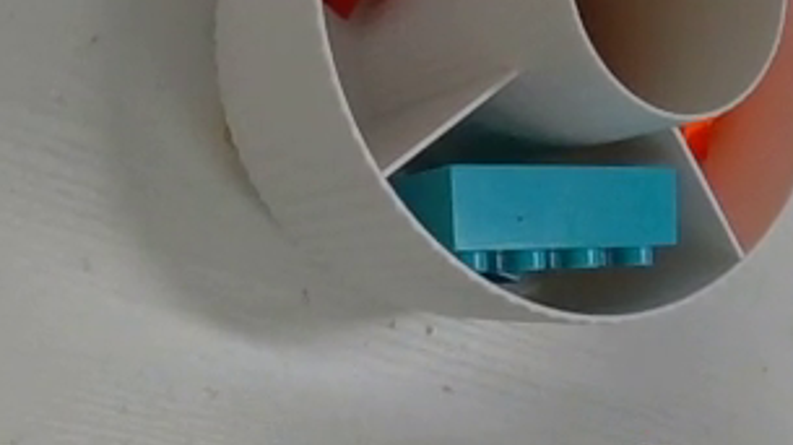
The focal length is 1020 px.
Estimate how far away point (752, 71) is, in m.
0.225
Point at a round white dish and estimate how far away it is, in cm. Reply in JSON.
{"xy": [276, 113], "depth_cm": 23.3}
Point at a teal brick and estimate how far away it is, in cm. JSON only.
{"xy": [536, 212], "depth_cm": 23.2}
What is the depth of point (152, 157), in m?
0.284
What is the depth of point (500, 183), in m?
0.227
